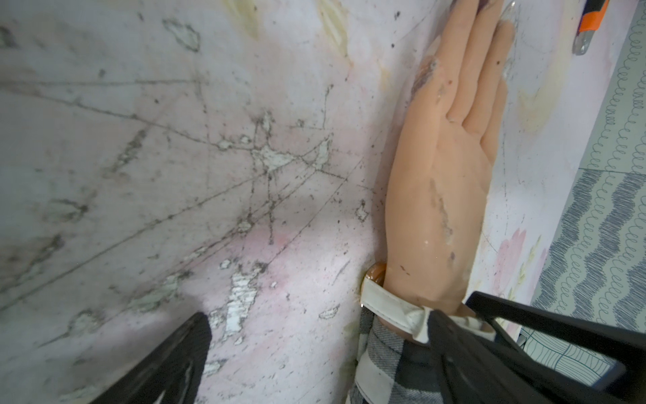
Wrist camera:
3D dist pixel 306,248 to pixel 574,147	53.2 cm
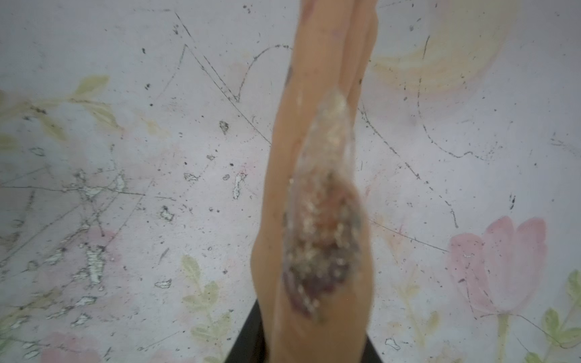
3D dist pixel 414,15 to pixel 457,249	20.2 cm
